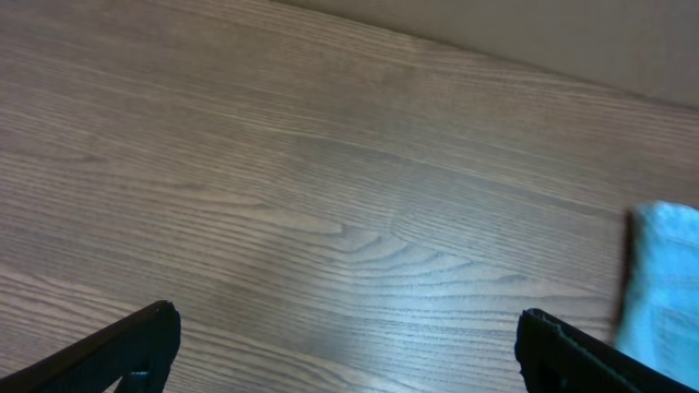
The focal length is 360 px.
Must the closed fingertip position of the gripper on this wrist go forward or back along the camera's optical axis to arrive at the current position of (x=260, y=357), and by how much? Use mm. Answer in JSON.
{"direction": "forward", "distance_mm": 213}

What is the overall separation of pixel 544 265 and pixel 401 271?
0.145 m

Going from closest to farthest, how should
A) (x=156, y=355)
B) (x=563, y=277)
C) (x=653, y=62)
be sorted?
1. (x=156, y=355)
2. (x=563, y=277)
3. (x=653, y=62)

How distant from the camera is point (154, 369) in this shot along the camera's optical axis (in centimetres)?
8.5

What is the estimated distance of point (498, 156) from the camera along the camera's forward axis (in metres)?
0.387

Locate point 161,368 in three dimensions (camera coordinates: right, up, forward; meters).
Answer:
(-0.047, -0.042, 0.087)

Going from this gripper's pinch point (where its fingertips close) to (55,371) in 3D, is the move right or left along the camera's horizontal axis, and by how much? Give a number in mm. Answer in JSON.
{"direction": "left", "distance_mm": 48}

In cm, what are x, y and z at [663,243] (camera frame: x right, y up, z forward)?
(31.8, -4.7, 35.7)

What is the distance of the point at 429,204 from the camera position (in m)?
0.364

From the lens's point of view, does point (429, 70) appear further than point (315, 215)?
Yes

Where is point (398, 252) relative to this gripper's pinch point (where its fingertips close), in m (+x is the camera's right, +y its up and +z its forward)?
(0.047, -0.020, 0.251)

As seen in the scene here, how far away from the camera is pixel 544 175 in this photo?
1.258ft

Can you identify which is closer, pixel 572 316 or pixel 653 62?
pixel 572 316

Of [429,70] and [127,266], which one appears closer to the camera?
[127,266]

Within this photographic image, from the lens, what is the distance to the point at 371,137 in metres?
0.385

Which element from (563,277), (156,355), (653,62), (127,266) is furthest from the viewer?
(653,62)

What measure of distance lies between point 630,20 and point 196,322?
19.51 inches

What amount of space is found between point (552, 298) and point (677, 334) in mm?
121

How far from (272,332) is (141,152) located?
0.744 ft

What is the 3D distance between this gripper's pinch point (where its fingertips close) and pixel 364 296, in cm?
24.3

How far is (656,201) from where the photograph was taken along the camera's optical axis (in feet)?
1.253

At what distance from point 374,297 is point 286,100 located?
0.752 ft

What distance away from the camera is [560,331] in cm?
7.8

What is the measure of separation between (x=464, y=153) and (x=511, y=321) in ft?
0.576

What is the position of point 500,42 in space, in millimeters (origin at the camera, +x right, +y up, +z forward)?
(173, 180, 407)

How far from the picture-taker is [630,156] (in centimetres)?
39.8

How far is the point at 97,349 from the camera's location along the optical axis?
0.066 m
